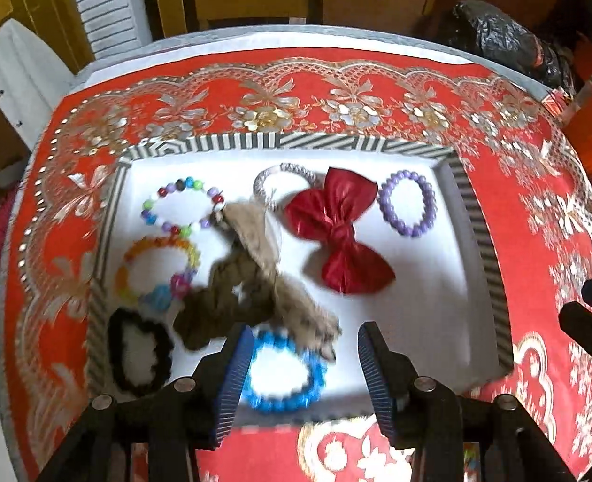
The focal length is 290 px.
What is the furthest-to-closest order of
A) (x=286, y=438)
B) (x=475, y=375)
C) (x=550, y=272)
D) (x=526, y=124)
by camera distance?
(x=526, y=124)
(x=550, y=272)
(x=475, y=375)
(x=286, y=438)

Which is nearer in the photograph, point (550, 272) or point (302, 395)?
point (302, 395)

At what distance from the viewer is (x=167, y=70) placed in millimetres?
339

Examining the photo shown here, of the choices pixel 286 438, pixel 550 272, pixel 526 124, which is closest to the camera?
pixel 286 438

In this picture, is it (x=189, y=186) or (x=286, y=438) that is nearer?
(x=286, y=438)

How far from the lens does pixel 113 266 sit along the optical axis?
20.9 centimetres

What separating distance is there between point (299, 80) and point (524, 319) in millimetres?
395

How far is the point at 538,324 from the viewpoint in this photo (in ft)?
0.75

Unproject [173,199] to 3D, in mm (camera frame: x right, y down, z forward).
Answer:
(-113, -39, 249)

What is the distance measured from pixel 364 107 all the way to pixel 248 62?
0.18m

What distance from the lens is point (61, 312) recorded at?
198mm

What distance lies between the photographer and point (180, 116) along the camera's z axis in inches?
11.73

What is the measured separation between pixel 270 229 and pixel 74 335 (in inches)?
7.98

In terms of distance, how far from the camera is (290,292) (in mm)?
188

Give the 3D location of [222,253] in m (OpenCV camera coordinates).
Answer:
(-0.060, 0.010, 0.232)

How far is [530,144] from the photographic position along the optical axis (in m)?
0.35

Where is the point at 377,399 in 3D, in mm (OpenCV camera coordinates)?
(27, 53, 83)

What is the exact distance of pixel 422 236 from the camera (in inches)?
9.98

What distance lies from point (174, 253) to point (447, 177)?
0.28 meters

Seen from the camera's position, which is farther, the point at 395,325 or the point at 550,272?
the point at 550,272

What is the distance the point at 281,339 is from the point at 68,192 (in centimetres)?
28.3

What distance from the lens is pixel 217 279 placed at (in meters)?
0.21

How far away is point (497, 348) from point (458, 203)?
0.15 meters
